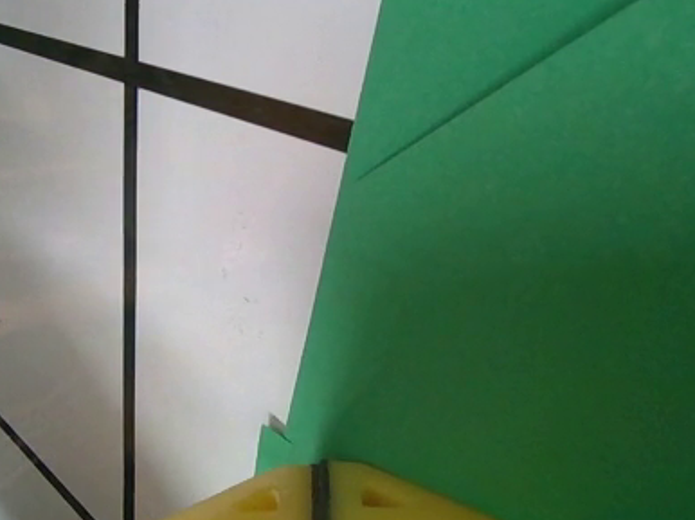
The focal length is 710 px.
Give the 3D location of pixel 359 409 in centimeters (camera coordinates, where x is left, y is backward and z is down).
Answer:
(-0.1, -8.9, 1.9)

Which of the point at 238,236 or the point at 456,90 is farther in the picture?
the point at 238,236

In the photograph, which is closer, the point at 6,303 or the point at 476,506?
the point at 476,506

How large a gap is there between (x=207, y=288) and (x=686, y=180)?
0.07m

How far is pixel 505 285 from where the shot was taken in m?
0.07

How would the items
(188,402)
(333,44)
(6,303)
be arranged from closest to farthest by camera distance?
(333,44) < (188,402) < (6,303)

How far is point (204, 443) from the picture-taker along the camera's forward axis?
11.7 centimetres

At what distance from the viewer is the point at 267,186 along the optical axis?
0.306ft

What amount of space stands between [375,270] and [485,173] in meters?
0.02

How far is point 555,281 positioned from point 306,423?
0.142 ft

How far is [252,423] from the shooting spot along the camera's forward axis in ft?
0.35

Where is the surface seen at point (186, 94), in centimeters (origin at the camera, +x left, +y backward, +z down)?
(2.3, -10.1, -2.4)

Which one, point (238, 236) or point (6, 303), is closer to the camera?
point (238, 236)

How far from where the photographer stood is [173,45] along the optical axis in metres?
0.10

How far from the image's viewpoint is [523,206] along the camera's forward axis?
0.07 metres

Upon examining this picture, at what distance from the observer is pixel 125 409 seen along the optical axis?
13.3cm

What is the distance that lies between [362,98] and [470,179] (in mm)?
16

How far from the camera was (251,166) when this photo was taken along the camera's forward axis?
94 millimetres

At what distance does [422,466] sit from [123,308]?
2.62 inches

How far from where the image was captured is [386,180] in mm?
79

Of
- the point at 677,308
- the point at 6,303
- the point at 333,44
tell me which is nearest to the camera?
the point at 677,308

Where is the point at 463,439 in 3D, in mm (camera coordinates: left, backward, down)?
(-13, -78, 20)
